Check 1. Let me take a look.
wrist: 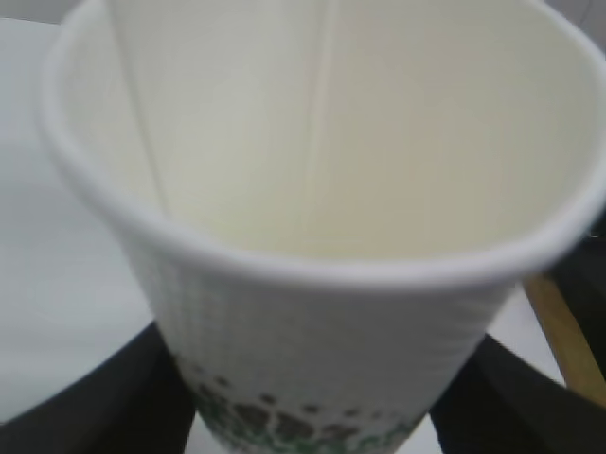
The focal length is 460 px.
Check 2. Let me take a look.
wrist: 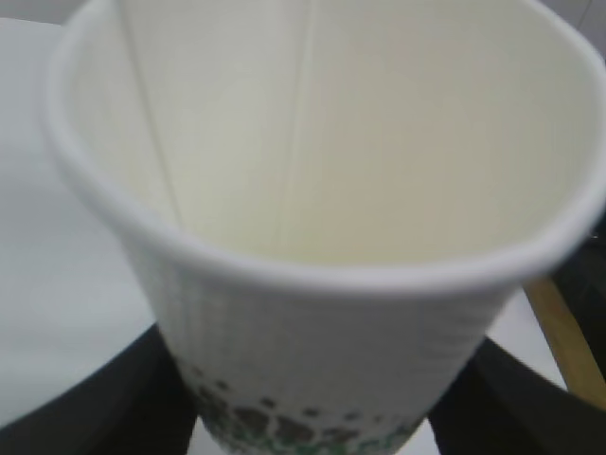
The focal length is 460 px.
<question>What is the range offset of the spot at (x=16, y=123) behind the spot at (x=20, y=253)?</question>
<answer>0.098 m</answer>
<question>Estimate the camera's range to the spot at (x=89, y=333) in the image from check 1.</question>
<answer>0.232 m</answer>
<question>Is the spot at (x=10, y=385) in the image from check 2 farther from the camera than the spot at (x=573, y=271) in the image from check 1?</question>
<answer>no</answer>
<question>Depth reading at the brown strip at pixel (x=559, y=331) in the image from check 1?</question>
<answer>0.273 m</answer>
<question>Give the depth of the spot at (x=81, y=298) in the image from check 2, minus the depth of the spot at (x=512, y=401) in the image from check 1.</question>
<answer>0.179 m</answer>
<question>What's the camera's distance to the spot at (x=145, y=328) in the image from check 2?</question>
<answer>0.238 m</answer>
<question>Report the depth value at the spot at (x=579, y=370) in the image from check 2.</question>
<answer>0.254 m</answer>
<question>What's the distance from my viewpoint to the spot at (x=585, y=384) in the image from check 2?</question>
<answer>0.247 m</answer>
